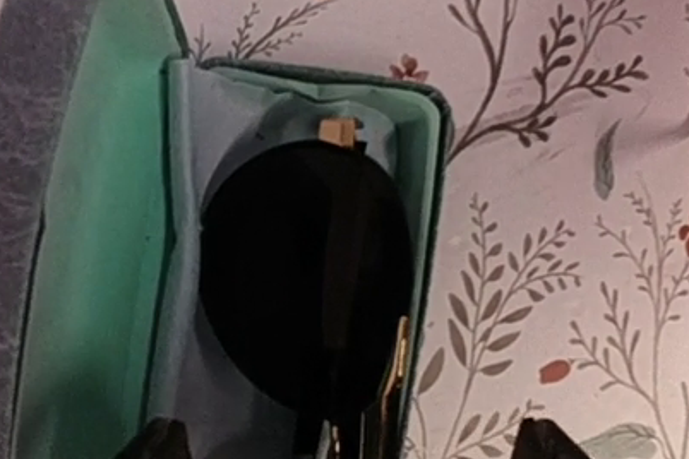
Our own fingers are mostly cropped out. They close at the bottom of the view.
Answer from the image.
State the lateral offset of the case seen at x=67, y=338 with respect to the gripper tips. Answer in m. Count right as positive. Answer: -0.046
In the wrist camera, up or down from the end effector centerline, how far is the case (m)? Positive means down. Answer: -0.024
